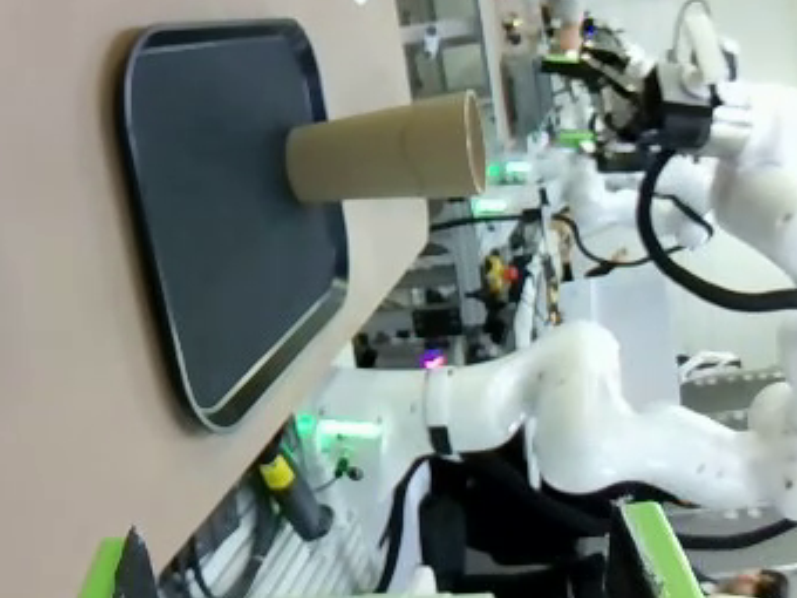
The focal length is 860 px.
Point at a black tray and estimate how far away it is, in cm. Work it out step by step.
Location: (244, 263)
Endpoints: (205, 24), (267, 386)
Span in the image = √((267 - 205)² + (386 - 24)²) = 367 px
Actual span ≈ 26.2 cm
Depth = focal length × actual span / span in the image = 860 × 26.2 / 367 = 61.4 cm
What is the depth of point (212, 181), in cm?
58.1
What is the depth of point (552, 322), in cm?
277.4
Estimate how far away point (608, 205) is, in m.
2.405
